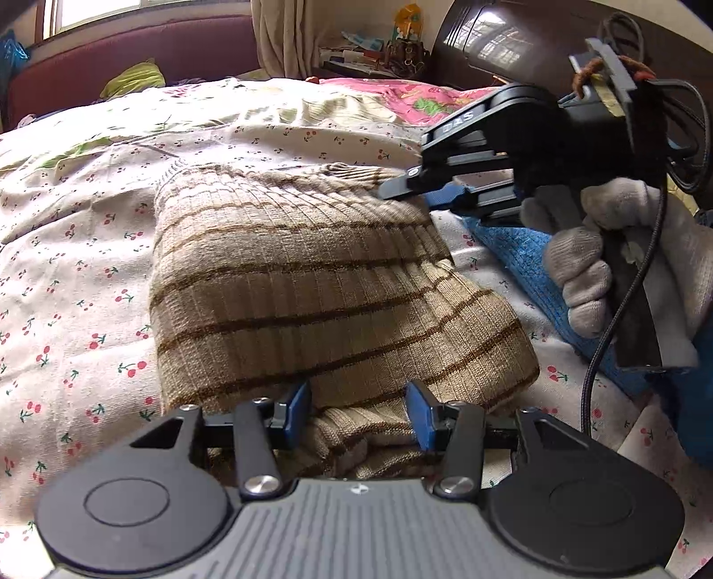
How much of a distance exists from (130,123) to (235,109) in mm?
207

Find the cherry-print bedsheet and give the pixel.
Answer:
(67, 249)

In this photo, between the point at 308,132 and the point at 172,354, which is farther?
the point at 308,132

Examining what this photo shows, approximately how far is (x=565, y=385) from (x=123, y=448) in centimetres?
22.5

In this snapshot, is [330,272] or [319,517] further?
[330,272]

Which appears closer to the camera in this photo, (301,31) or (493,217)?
(493,217)

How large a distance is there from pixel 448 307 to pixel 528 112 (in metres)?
0.11

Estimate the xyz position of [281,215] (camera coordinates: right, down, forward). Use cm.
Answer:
(-4.5, -5.4, 18.2)

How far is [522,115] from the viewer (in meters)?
0.13

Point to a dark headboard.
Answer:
(512, 40)

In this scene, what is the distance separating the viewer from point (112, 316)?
17.8 centimetres

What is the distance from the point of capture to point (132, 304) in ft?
0.62

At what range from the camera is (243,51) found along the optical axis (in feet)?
4.57

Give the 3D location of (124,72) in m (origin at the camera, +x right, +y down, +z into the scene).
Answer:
(-1.254, -1.271, 1.087)

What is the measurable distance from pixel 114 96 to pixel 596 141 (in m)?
1.93

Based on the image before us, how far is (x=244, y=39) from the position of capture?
1.34 meters

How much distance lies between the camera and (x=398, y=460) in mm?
135

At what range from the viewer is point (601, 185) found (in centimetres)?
11.7

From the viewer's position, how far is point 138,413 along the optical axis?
0.454ft
